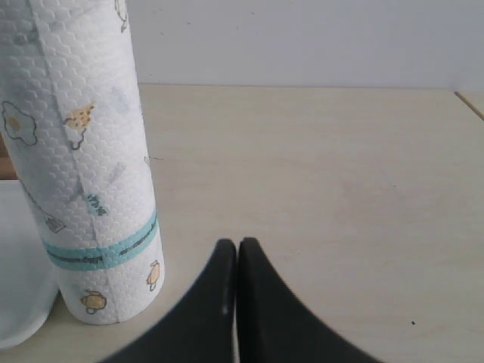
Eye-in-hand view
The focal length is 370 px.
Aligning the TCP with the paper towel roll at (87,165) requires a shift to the left.
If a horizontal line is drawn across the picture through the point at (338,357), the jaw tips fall above it.
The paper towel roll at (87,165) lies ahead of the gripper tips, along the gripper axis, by 4.0 inches.
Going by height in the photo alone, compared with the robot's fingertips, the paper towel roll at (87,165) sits higher.
